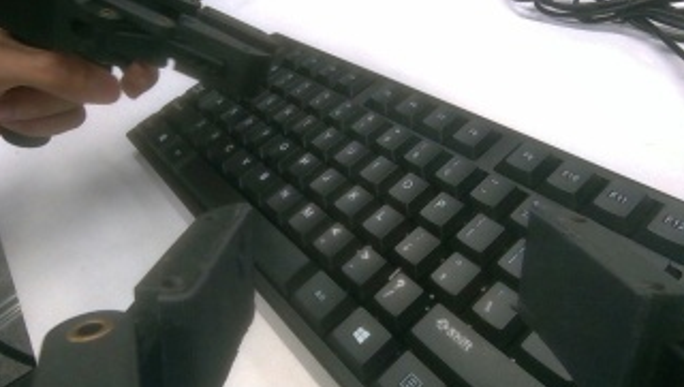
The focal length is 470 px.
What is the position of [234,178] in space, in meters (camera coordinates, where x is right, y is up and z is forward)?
(-0.055, 0.008, 0.238)

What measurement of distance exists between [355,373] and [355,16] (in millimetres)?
294

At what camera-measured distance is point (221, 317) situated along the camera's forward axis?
7.9 centimetres

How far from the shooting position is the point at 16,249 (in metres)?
0.276

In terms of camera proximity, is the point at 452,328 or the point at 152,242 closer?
the point at 452,328

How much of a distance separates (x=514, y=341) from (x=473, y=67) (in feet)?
0.608

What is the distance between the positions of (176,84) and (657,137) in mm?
322

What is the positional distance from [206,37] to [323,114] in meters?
0.072

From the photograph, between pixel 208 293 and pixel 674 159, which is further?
pixel 674 159

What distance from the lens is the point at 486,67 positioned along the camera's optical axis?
0.910 feet

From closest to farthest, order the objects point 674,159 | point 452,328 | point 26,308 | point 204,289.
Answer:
1. point 204,289
2. point 452,328
3. point 674,159
4. point 26,308

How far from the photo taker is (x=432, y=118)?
220 mm

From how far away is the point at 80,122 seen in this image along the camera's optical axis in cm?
26.4

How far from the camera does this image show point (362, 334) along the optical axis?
0.157 m

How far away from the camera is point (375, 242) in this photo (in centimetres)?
18.4

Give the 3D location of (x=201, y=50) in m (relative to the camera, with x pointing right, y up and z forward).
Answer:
(-0.063, 0.064, 0.210)

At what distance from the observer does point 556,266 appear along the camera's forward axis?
0.086 metres

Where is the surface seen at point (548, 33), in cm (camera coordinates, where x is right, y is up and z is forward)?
(12.7, 9.9, 28.5)

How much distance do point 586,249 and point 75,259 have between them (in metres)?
0.259

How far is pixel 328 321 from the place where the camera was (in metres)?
0.166

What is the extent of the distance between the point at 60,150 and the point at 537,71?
1.084 ft

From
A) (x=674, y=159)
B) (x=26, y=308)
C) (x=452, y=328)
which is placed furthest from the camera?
(x=26, y=308)
